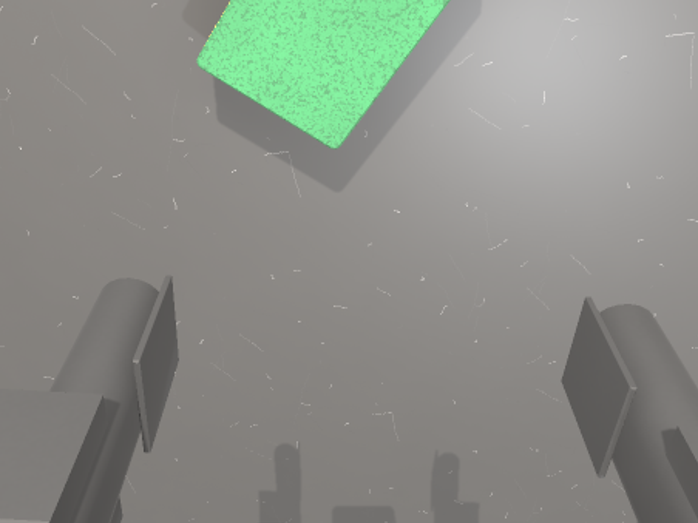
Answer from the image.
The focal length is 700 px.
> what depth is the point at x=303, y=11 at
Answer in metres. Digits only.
0.270
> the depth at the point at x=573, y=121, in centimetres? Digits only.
33.3
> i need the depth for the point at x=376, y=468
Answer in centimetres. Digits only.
47.6
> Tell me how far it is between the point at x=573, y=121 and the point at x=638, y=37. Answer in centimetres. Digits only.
4.5
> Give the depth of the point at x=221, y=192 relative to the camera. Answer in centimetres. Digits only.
35.5
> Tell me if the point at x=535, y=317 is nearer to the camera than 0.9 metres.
Yes
